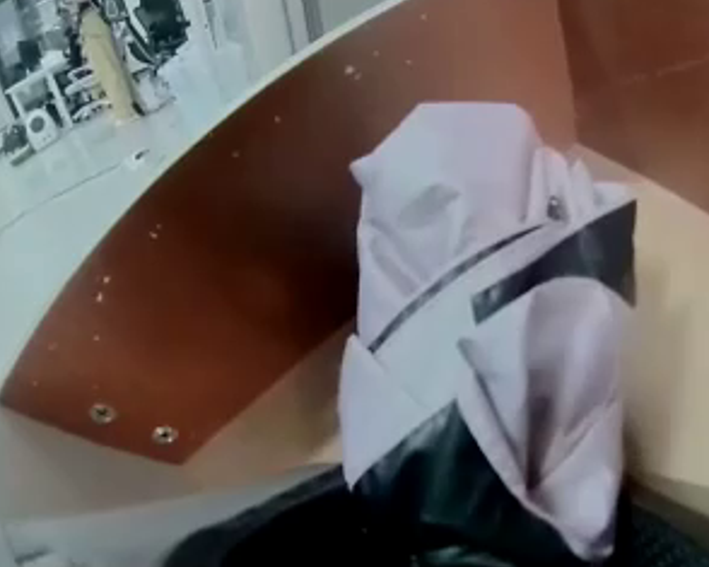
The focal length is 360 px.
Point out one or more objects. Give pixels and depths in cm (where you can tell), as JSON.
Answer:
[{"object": "folded lilac-and-black fabric umbrella", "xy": [483, 353], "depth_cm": 7.9}, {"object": "open wooden drawer", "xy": [264, 232]}]

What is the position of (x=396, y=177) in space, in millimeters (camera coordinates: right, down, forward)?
(11, -30, 102)

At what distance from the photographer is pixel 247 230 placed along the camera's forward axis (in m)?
0.14

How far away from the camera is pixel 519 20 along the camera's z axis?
114mm

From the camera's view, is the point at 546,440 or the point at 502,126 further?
the point at 502,126

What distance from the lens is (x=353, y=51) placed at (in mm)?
114

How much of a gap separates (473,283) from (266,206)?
82mm

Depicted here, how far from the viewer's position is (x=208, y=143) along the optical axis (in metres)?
0.12

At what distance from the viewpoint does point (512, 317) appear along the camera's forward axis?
77 millimetres

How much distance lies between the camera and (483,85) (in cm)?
12.7

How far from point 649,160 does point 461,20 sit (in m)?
0.10

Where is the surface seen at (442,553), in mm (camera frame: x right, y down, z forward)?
(18, 69, 79)

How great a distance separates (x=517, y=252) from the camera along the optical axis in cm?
8.3

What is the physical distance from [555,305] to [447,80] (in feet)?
0.31

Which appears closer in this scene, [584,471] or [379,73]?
[584,471]

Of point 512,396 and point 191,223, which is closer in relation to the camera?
point 512,396

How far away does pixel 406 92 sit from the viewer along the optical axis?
12.4 centimetres

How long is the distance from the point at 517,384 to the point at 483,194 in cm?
5.1
